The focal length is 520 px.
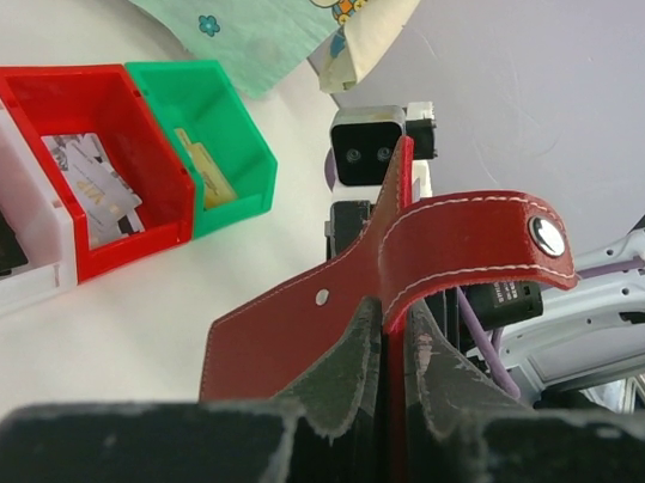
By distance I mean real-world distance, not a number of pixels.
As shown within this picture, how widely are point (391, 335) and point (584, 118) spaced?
766 millimetres

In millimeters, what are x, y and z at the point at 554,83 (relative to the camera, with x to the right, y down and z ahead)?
(354, -243, 744)

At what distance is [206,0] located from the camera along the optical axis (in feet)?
1.91

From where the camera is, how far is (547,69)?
0.74 metres

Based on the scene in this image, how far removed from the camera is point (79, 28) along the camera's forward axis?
24.14 inches

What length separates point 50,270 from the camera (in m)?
0.44

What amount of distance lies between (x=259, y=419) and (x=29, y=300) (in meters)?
0.46

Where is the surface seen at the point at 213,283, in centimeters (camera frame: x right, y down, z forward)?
(-11.5, 4.6, 58.5)

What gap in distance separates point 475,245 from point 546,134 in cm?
76.6

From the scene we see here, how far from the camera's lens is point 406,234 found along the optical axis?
121 mm

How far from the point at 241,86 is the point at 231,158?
0.09 metres

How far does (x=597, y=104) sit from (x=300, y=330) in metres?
0.73

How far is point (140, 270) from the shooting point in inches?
21.20

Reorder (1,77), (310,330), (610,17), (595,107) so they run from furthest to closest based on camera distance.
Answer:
(595,107), (610,17), (1,77), (310,330)

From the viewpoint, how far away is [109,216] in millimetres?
530

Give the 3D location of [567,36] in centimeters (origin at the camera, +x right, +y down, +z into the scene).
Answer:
(35.8, -30.2, 70.8)

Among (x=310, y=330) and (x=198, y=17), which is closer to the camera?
(x=310, y=330)

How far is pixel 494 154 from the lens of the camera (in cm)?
84.1

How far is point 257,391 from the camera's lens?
0.570 ft

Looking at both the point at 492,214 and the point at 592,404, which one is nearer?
the point at 492,214

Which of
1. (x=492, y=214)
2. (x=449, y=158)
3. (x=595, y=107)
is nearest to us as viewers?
(x=492, y=214)

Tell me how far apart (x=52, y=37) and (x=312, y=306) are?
0.55m
